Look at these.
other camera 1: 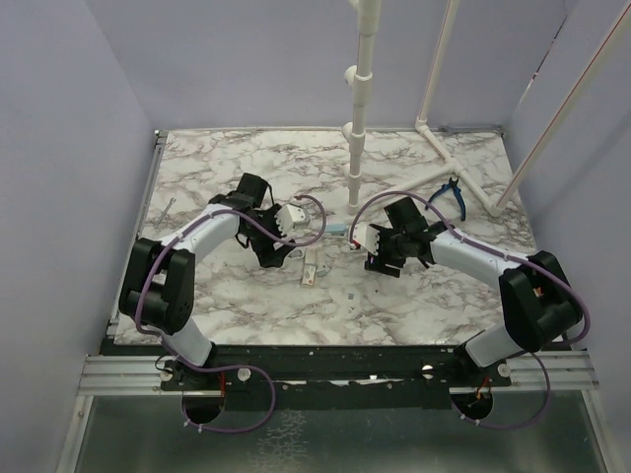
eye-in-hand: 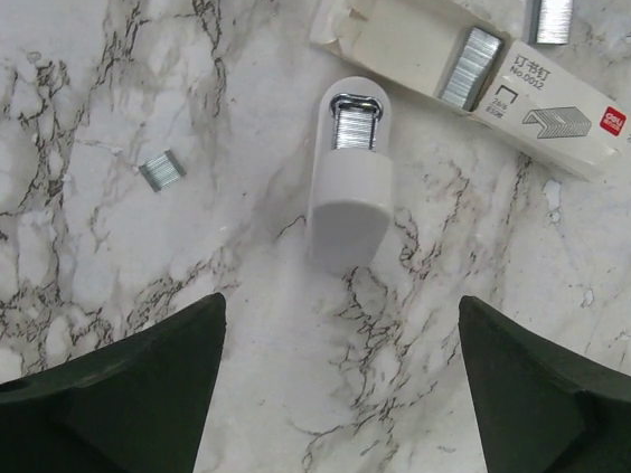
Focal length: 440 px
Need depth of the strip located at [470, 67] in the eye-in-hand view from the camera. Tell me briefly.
Roughly 16.0cm from the viewpoint.

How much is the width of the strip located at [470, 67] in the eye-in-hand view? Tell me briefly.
Approximately 1.3cm.

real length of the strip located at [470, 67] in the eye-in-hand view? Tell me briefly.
I'd say 2.8cm.

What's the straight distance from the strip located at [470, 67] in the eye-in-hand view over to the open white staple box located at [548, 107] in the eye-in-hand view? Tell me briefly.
Approximately 3.1cm.

